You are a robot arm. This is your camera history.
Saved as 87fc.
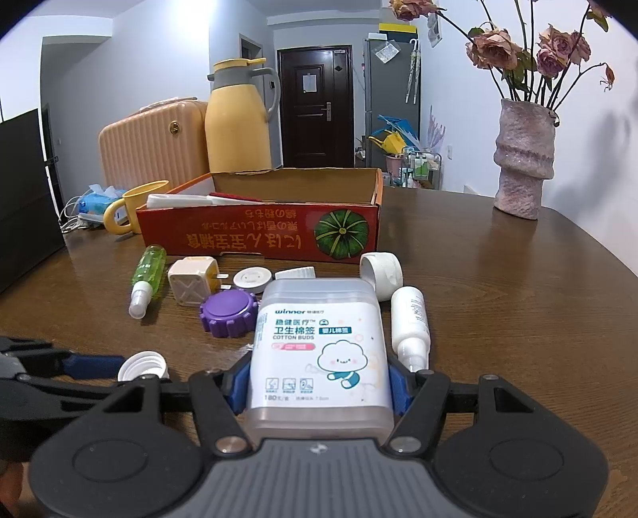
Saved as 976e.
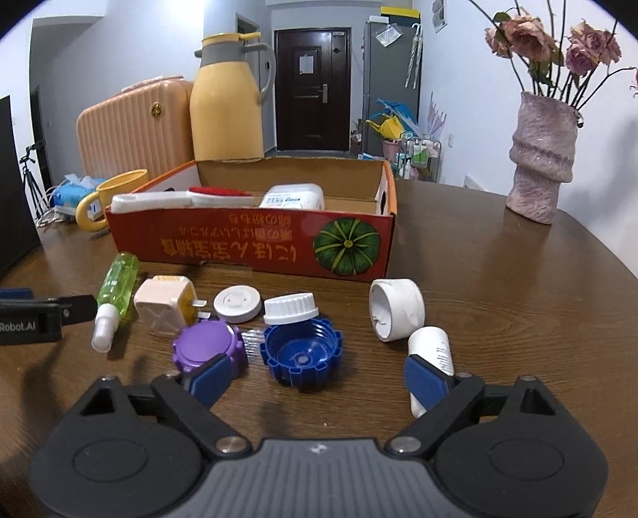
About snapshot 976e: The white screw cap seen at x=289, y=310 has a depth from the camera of 20.2 centimetres.
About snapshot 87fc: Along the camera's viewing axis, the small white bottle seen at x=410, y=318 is 20.8 centimetres out.
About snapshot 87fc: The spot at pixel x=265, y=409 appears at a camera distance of 10.4 centimetres.
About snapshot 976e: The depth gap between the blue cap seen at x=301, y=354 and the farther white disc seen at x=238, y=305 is 3.9 centimetres.
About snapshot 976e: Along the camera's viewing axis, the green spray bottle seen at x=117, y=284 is 22.8 centimetres out.
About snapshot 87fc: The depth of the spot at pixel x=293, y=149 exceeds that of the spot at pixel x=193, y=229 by 399.0 centimetres.
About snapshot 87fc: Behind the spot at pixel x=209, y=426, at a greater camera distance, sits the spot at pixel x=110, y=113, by 225.1 centimetres.
